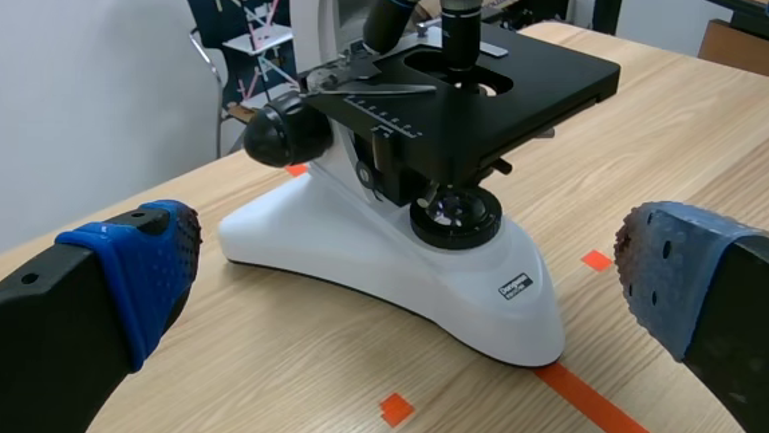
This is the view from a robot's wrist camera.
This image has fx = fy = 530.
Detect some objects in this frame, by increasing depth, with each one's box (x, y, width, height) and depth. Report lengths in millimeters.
- orange tape: [380, 393, 34, 35], 351 mm
- orange tape: [581, 251, 31, 21], 436 mm

